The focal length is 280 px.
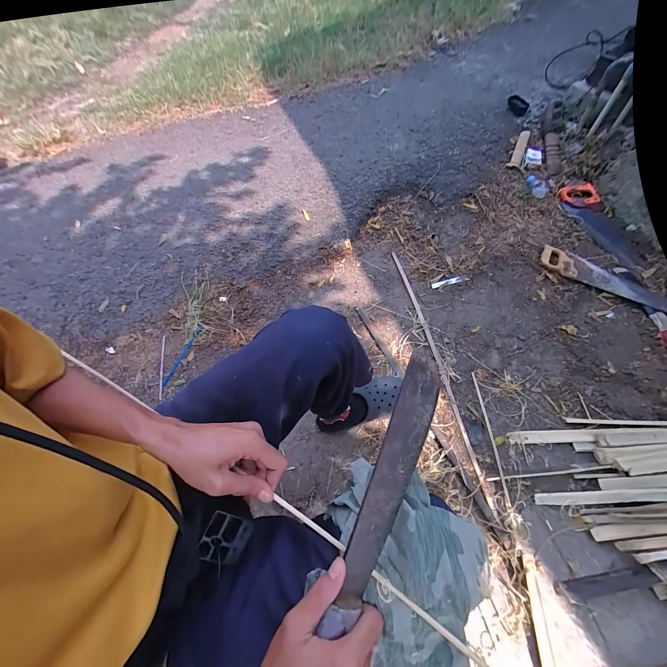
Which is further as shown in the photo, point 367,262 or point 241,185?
point 241,185

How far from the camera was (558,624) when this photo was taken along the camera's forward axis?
24.44 inches

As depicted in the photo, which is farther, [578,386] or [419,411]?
[578,386]

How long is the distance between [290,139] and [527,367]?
1547 mm

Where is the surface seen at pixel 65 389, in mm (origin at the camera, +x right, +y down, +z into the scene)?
(-327, 68, 345)

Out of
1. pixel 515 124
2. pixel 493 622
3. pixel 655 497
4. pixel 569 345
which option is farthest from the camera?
pixel 515 124

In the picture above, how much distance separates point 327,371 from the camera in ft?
1.25

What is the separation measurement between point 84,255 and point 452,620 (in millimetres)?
1584

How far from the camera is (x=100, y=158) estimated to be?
5.269 ft

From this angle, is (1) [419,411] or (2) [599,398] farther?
(2) [599,398]

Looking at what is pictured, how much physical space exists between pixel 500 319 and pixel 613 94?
1.10 meters

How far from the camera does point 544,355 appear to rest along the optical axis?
946 mm

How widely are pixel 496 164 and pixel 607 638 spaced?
1598 mm

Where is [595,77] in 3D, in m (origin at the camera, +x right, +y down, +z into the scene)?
(1.161, -1.136, 1.258)

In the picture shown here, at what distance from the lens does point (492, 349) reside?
0.96m

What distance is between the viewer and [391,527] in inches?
11.86

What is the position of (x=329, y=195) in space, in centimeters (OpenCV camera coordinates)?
(-1.7, -61.4, 125.9)

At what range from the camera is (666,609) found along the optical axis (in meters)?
0.64

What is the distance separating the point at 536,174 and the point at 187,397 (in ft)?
5.33

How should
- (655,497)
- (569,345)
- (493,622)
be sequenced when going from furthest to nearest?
(569,345)
(655,497)
(493,622)

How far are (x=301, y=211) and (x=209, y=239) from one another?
0.41m

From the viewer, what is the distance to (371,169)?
4.321 feet

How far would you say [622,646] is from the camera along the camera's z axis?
1.973 ft
